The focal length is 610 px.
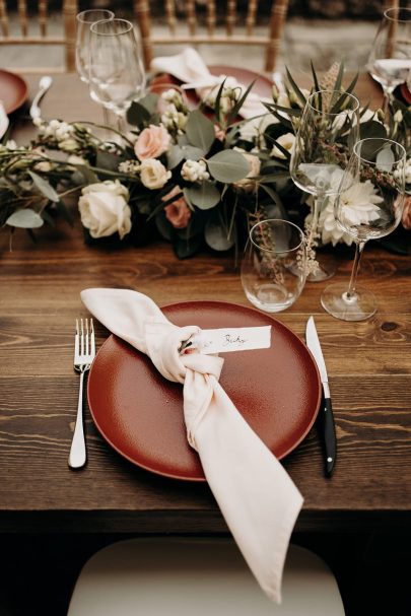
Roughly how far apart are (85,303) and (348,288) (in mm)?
435

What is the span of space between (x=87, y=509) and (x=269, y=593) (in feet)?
0.75

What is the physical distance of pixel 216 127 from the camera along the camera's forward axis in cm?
115

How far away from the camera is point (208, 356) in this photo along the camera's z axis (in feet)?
2.67

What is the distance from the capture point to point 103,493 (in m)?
0.73

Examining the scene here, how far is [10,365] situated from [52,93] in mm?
893

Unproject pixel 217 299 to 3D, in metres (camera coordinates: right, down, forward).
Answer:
(0.02, -0.01, 1.00)

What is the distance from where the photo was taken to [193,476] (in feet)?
2.36

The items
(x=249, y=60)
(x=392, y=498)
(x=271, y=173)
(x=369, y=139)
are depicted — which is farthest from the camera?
(x=249, y=60)

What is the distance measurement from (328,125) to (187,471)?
0.52m

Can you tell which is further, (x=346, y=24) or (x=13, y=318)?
(x=346, y=24)

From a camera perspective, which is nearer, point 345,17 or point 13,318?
point 13,318

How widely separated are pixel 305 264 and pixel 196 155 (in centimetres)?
30

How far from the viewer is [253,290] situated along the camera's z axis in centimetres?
99

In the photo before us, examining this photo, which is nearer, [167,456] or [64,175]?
[167,456]

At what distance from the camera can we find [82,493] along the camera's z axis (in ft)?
2.41

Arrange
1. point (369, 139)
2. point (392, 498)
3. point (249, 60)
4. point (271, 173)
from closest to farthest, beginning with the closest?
point (392, 498), point (369, 139), point (271, 173), point (249, 60)

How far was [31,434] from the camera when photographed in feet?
2.64

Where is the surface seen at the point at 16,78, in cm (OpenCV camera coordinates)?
(-47, -57, 152)

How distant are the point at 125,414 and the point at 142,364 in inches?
3.5

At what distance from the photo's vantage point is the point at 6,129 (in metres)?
1.30

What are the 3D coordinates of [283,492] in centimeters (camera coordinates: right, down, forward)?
(8, 20, 66)

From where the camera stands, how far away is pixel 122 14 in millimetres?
3936
